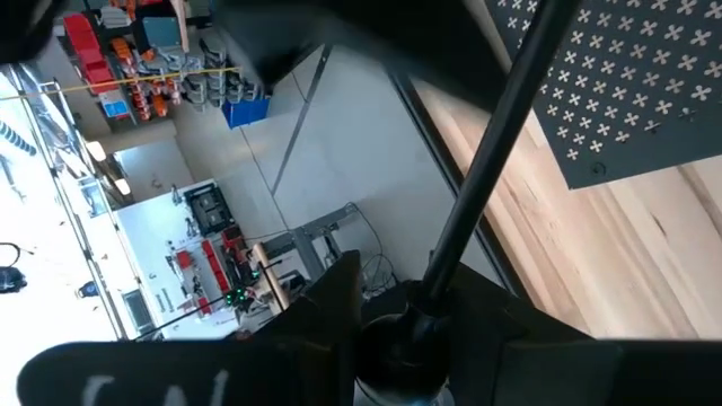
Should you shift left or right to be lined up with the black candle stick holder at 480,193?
Should be right.

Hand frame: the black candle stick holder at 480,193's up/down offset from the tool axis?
Moving 3.3 cm up aligns it.

